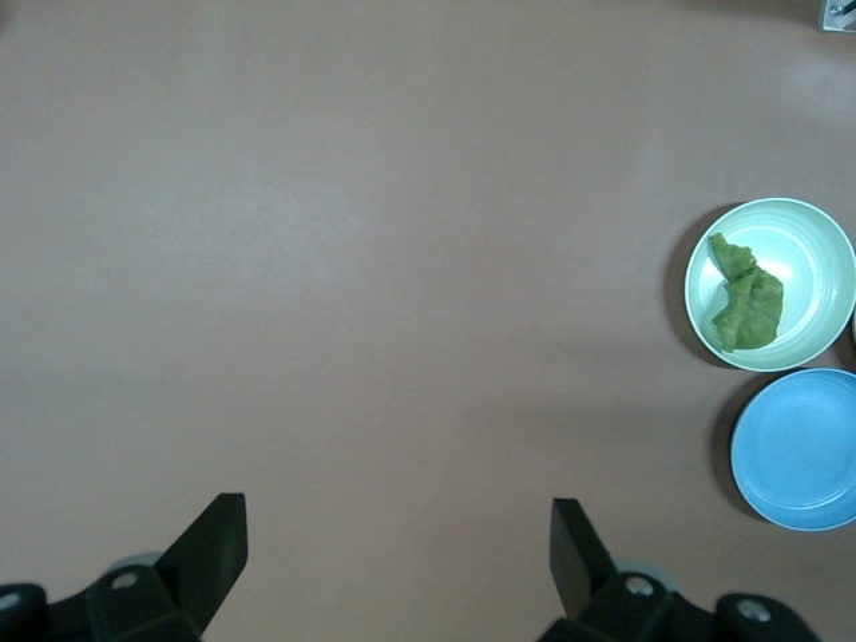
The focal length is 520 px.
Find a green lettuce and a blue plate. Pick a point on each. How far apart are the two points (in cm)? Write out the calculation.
Green lettuce: at (746, 321), depth ≈ 59.9 cm
Blue plate: at (795, 434), depth ≈ 62.1 cm
Gap in the image plane ≈ 15.4 cm
Depth gap = 62.1 - 59.9 = 2.2 cm
Straight-line distance = √(gap in the image plane² + depth gap²) = √(15.4² + 2.2²) = 15.6 cm
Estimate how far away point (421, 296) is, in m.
0.614
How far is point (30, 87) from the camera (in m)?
0.594
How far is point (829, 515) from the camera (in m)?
0.625
